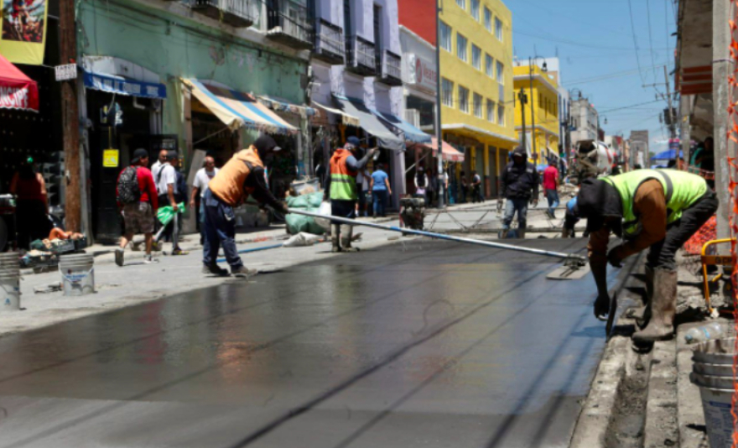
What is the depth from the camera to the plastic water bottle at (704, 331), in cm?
537.5
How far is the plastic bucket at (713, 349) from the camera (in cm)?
354.0
